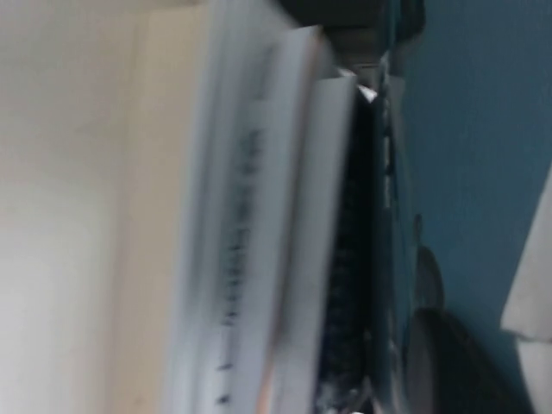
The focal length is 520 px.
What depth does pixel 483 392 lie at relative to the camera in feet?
0.247

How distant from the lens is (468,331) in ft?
0.310

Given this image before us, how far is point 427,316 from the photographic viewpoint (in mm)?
105

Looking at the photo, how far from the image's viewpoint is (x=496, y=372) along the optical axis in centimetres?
8.2

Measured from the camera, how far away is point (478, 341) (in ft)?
0.299

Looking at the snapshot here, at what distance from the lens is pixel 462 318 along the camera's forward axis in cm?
9.8

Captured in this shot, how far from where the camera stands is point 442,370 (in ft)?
0.272
